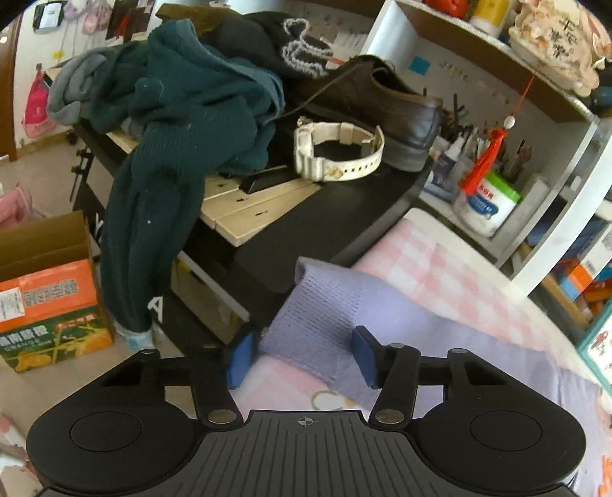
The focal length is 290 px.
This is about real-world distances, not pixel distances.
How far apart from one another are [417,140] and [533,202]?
0.26m

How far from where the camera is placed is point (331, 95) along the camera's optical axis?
0.28 metres

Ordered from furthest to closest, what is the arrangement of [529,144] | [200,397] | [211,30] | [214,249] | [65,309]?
[65,309]
[529,144]
[211,30]
[214,249]
[200,397]

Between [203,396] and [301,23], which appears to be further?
[301,23]

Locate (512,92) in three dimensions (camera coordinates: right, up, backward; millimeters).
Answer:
(452, 377, -420)

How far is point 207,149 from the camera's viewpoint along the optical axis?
0.16 meters

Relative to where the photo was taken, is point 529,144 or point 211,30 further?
point 529,144

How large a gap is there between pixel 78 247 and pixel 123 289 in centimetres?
61.4

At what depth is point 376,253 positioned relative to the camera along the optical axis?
251mm

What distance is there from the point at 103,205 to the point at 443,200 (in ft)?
2.74

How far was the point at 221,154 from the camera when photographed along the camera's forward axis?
0.540ft

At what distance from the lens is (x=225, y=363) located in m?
0.09

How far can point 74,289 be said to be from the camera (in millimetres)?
523

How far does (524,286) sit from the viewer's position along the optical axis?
338 mm

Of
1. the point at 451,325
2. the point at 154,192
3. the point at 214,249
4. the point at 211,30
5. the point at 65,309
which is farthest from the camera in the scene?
the point at 65,309

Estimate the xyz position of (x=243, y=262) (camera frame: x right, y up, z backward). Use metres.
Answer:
(-0.041, 0.001, -0.180)

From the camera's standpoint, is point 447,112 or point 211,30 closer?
point 211,30

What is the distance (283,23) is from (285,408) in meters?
0.37

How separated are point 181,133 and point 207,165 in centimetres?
2.7

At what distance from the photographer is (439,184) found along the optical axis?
0.45 m

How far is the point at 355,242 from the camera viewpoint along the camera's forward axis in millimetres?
217

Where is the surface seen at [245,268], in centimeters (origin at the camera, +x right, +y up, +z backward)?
(-3.9, -0.3, -17.8)

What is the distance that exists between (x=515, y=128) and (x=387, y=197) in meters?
0.48
